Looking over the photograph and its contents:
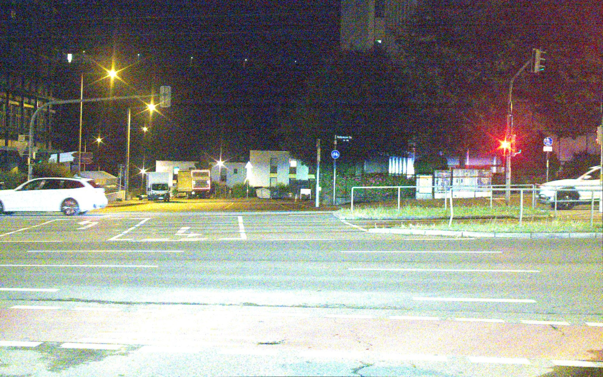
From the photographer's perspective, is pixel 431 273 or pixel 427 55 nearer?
pixel 431 273

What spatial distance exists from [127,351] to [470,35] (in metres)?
45.6

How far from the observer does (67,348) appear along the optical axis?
936 cm

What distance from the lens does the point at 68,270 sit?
16.5 metres

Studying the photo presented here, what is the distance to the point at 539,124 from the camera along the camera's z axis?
61.9m

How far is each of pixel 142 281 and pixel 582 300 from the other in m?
5.97

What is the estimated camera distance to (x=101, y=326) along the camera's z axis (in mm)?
10739

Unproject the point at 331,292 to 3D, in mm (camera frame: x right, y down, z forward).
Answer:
(418, 1416, 14240)

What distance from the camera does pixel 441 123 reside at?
178ft

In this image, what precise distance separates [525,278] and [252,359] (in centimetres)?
795

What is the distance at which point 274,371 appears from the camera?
27.9ft

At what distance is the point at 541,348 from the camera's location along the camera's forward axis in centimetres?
1001

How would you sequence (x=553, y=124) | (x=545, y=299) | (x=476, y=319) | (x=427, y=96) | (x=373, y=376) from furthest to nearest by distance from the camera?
(x=553, y=124)
(x=427, y=96)
(x=545, y=299)
(x=476, y=319)
(x=373, y=376)

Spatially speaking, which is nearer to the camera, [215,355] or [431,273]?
[215,355]

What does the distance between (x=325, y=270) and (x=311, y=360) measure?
26.0ft

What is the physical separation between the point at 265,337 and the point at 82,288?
4.68m

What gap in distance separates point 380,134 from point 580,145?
1255 centimetres

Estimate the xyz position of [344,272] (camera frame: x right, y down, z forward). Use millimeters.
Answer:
(703, 1353, 16731)

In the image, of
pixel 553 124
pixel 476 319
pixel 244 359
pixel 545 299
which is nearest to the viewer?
pixel 244 359

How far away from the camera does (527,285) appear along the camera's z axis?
49.8ft

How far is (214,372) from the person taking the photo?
330 inches

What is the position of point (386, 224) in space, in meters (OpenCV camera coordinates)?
(2.44, 1.10, 30.20)

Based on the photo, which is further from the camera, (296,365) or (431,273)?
(431,273)
